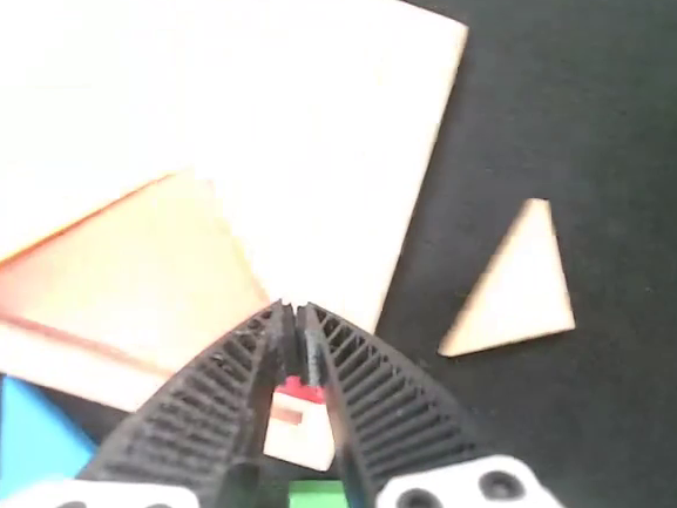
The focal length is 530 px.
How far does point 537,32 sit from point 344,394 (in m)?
0.116

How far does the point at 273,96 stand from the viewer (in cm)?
14.8

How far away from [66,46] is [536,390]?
0.163m

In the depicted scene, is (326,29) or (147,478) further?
(326,29)

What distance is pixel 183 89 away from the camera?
0.147 meters

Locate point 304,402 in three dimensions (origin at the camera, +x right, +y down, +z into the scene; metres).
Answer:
(-0.009, 0.041, 0.147)

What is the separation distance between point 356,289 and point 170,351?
0.055 metres

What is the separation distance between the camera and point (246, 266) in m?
0.150

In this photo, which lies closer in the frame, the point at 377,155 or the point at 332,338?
the point at 332,338

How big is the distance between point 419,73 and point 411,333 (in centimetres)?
7.3

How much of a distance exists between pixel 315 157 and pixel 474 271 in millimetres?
55

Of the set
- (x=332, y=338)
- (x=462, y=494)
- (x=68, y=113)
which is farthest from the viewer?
(x=68, y=113)

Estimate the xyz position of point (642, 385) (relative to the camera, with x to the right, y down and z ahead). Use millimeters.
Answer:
(88, 38, 156)

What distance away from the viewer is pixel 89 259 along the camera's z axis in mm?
148

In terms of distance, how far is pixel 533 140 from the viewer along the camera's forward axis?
0.150 metres

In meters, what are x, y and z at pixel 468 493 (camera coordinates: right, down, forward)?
(0.018, 0.033, 0.074)

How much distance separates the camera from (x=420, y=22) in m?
0.146

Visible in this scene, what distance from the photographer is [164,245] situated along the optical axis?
14.9cm

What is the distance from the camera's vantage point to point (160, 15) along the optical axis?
14.6 cm

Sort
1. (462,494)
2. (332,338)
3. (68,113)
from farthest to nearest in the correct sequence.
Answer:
1. (68,113)
2. (332,338)
3. (462,494)

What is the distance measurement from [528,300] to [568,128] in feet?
0.164

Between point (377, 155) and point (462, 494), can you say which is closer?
point (462, 494)

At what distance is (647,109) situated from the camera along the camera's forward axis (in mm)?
151
